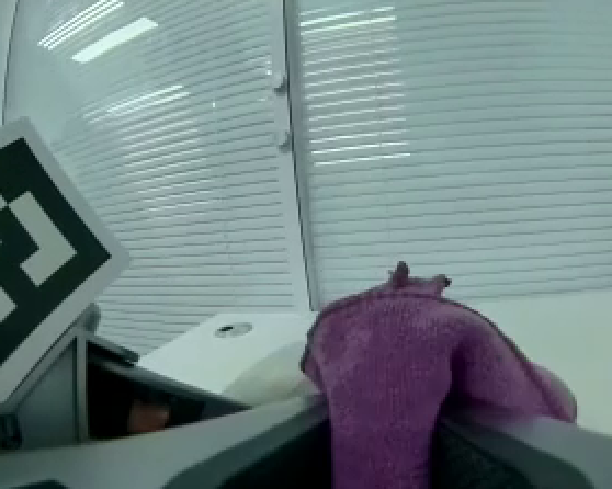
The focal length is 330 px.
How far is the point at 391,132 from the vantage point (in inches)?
21.81

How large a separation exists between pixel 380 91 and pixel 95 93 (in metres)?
0.732

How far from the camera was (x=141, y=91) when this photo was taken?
2.352 feet

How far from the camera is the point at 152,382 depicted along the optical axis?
143mm

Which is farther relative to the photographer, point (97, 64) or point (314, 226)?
point (97, 64)

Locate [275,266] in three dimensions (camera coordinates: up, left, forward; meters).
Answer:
(-0.044, 0.062, 0.676)

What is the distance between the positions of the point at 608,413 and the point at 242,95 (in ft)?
2.477

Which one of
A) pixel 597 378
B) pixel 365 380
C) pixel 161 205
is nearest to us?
pixel 365 380

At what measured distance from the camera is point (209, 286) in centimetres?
73.5

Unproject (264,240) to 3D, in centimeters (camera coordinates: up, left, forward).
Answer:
(0.8, 8.4, 67.2)

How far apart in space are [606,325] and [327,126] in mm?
586

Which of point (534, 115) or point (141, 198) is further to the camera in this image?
point (141, 198)

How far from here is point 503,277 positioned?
1.728ft

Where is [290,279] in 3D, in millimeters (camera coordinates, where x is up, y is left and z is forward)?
(-70, 31, 667)

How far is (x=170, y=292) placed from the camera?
2.544ft

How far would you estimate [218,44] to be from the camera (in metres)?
0.633

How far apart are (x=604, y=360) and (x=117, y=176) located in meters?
1.009

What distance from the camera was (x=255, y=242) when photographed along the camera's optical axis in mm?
680

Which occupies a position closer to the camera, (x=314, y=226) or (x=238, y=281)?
(x=314, y=226)

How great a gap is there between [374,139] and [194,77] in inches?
16.29

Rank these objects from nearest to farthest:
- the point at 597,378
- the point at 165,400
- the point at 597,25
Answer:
the point at 165,400, the point at 597,378, the point at 597,25

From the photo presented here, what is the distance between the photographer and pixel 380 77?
54.2cm

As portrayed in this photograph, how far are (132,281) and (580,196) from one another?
39.10 inches
